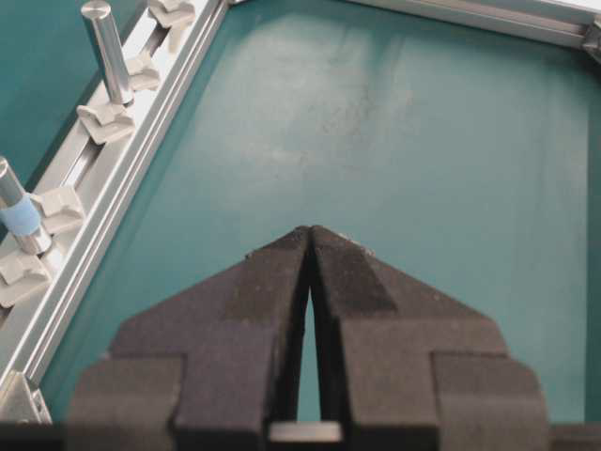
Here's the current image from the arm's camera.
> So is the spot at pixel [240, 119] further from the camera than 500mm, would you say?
No
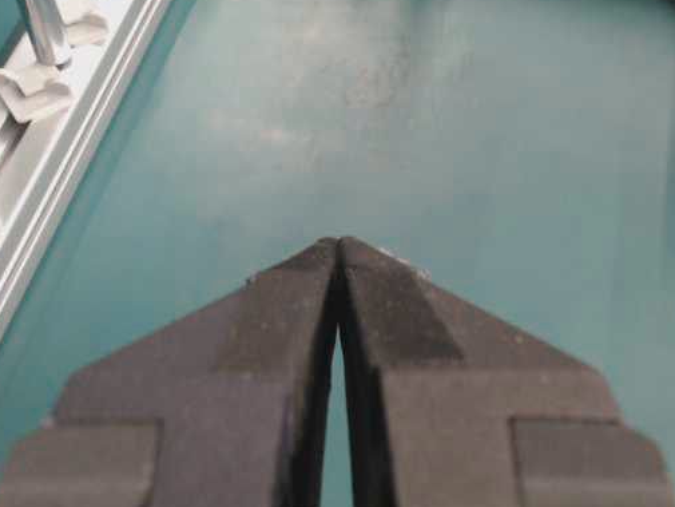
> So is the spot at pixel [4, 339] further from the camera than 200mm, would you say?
Yes
